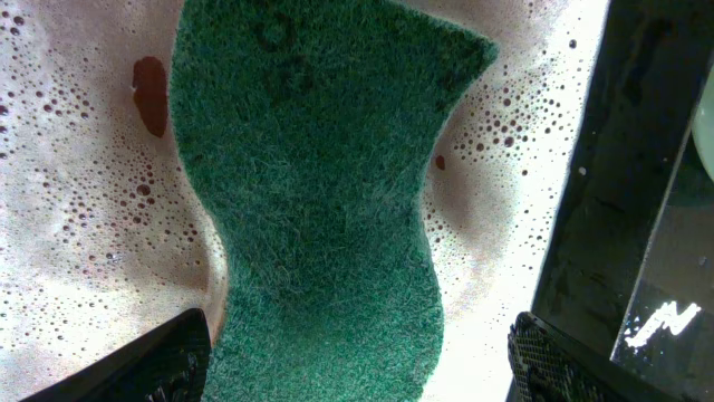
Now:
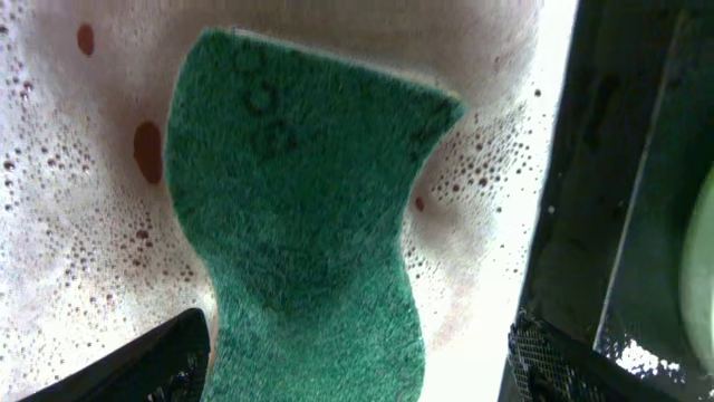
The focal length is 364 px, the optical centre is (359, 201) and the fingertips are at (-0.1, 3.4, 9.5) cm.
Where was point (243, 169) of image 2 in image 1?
[255, 111]
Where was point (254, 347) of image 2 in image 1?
[266, 308]
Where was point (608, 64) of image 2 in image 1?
[657, 6]
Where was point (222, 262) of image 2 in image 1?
[232, 217]
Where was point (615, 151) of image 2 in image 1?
[660, 104]
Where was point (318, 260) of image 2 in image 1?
[335, 215]
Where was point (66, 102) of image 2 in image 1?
[60, 40]
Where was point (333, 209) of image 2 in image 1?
[352, 159]
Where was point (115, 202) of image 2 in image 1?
[115, 154]
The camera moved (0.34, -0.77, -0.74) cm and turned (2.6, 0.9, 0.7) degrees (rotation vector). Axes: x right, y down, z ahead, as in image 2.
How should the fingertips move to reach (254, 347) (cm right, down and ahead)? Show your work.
In image 1: (266, 308)
Lens distortion: small
Without the rotation = (266, 308) rotated by (-2.6, -0.9, -0.7) degrees = (260, 328)
Parallax in y = 328 − 347 = -19 px
Pixels from centre = 328 − 201 = 127 px
Depth = (focal length × move down − pixels from centre × move ahead) ÷ parallax = (364 × (-0.77) − 127 × (-0.74)) ÷ (-19) = (-280.28 − (-93.98)) ÷ (-19) = -186.3 ÷ (-19) = 9.8 cm
Right of the camera = (x − centre x) × depth ÷ focal length = (254 − 359) × 9.8 ÷ 364 = -2.8 cm
Down from the camera = (y − centre y) × depth ÷ focal length = (347 − 201) × 9.8 ÷ 364 = 3.9 cm
From the fingertips = (right, down, depth) − fingertips = (-2.8, 3.9, 9.8) − (-0.1, 3.4, 9.5) = (-2.7, 0.5, 0.3) cm
Between the fingers? maybe
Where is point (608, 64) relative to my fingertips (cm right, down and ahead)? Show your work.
In image 1: (657, 6)
Lens distortion: small
Without the rotation = (657, 6) rotated by (-2.6, -0.9, -0.7) degrees = (639, 26)
Parallax in y = 26 − 64 = -38 px
Pixels from centre = 26 − 201 = -175 px
Depth = (focal length × move down − pixels from centre × move ahead) ÷ parallax = (364 × (-0.77) − (-175) × (-0.74)) ÷ (-38) = (-280.28 − 129.5) ÷ (-38) = -409.78 ÷ (-38) = 10.8 cm
Right of the camera = (x − centre x) × depth ÷ focal length = (608 − 359) × 10.8 ÷ 364 = 7.4 cm
Down from the camera = (y − centre y) × depth ÷ focal length = (64 − 201) × 10.8 ÷ 364 = -4.1 cm
From the fingertips = (right, down, depth) − fingertips = (7.4, -4.1, 10.8) − (-0.1, 3.4, 9.5) = (7.5, -7.5, 1.3) cm
Between the fingers? no
